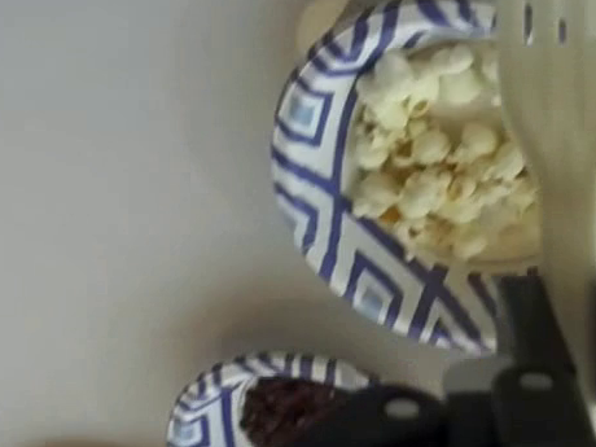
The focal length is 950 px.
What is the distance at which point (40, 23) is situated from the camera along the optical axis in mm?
408

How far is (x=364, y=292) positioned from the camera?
385 mm

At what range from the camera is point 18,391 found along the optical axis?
0.549 metres

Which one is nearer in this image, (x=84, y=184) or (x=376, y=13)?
(x=376, y=13)

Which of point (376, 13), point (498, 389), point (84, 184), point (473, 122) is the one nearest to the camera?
point (498, 389)

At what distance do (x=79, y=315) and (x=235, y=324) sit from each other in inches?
3.37

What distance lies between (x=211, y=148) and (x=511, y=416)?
30.9 cm

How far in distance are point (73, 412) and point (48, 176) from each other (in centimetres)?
15.7

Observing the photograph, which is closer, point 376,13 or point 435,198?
point 376,13

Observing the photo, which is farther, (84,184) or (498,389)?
(84,184)

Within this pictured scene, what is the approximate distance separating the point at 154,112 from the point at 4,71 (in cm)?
6.9

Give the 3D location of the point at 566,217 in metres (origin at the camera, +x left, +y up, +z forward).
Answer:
(-0.049, 0.001, 0.167)

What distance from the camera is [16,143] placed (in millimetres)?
447

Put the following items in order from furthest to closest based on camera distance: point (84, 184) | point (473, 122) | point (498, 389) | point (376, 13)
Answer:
point (84, 184) → point (473, 122) → point (376, 13) → point (498, 389)

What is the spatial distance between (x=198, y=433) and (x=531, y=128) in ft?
1.103

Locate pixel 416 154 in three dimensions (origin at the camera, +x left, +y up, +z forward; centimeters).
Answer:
(-4.6, 2.7, 36.5)

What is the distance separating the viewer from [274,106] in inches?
15.47

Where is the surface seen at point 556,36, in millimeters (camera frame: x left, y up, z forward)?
(-48, 35, 172)

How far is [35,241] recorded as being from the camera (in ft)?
1.568

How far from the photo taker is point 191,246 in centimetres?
44.9

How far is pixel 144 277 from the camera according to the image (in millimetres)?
469

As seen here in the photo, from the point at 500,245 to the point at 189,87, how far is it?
0.144 metres

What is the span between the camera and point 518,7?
17.6 centimetres
